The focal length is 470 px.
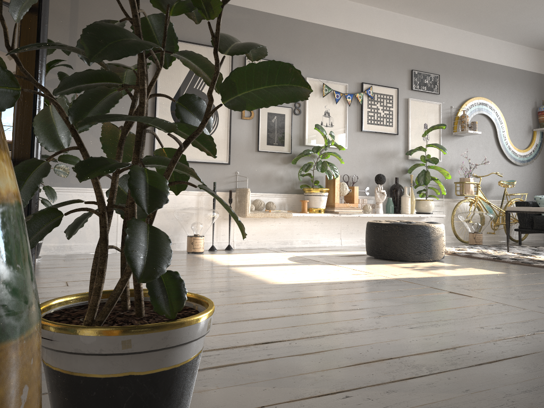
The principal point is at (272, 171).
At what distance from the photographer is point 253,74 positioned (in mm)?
951

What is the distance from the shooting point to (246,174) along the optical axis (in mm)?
5066

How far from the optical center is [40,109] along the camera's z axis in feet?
4.52

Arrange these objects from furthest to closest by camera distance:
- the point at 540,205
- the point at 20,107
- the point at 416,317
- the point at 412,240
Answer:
the point at 540,205, the point at 412,240, the point at 416,317, the point at 20,107

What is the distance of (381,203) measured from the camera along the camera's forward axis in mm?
5641

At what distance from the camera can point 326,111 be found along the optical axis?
5.55 metres

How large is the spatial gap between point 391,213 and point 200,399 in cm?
478

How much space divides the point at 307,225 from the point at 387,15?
2928 millimetres

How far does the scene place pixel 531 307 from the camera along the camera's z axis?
2404 millimetres

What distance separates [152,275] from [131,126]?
1.26 ft

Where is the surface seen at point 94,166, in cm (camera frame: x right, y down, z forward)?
(-32, -1, 85)

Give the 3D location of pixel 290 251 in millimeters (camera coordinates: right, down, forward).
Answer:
(188, 815, 4811)

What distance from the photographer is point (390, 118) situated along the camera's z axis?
5986 mm

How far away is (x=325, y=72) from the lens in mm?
5591

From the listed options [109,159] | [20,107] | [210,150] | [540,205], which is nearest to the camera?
[109,159]

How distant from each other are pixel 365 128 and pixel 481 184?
7.12ft

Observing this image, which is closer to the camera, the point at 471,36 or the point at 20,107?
the point at 20,107

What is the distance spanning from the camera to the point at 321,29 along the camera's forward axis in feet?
18.4

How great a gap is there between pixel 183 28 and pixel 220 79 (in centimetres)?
397

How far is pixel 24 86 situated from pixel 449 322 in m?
1.89

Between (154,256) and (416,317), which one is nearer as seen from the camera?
(154,256)

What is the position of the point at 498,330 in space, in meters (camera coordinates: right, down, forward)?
(0.93, 0.65, 1.93)

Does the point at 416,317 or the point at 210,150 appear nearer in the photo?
the point at 210,150
